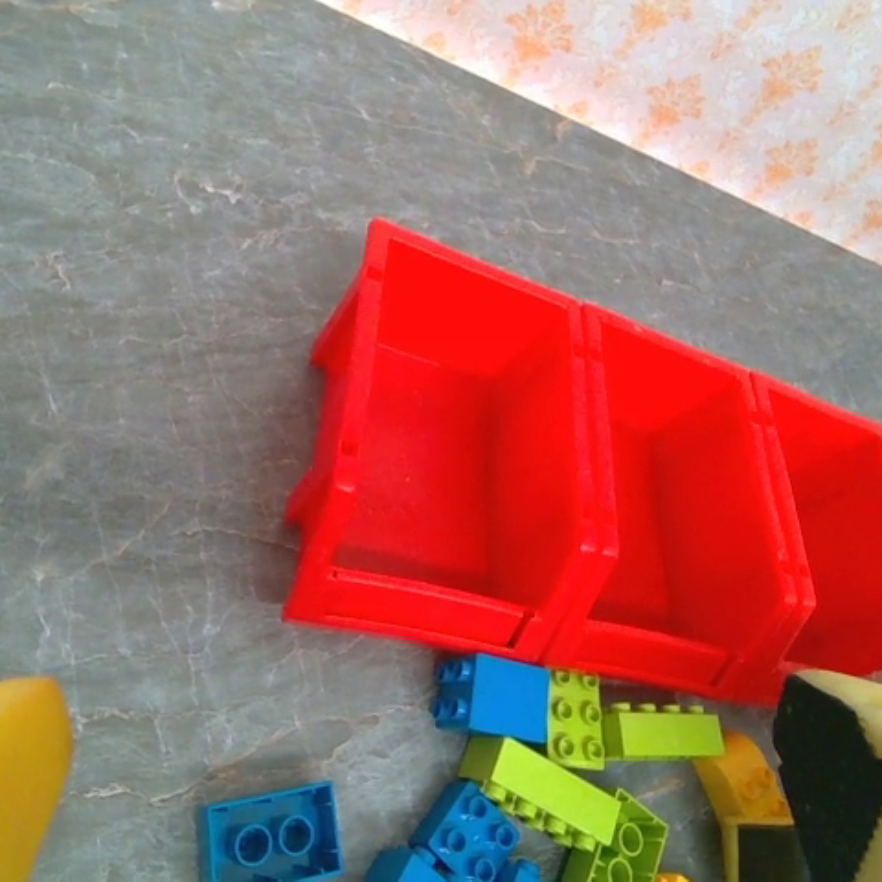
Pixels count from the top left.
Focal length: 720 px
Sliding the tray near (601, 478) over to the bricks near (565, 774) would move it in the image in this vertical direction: down.
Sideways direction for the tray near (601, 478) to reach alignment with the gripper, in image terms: left.
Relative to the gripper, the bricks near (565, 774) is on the right.
